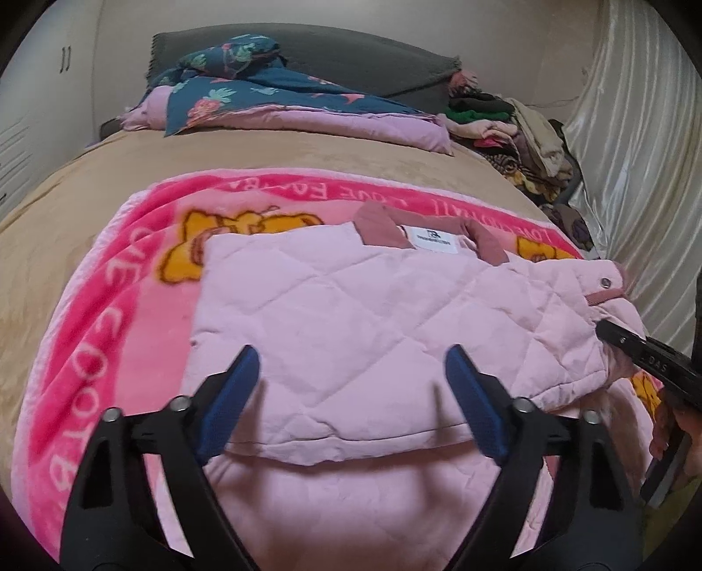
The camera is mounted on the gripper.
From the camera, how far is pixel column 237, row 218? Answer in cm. 36.2
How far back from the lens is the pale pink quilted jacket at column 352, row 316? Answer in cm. 17.9
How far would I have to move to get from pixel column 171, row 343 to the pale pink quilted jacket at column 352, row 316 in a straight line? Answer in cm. 16.5
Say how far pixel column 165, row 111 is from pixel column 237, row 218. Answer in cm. 95.2
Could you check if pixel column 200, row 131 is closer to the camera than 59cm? No.
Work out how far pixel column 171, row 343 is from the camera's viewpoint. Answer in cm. 19.8
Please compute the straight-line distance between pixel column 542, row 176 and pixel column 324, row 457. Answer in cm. 186.9
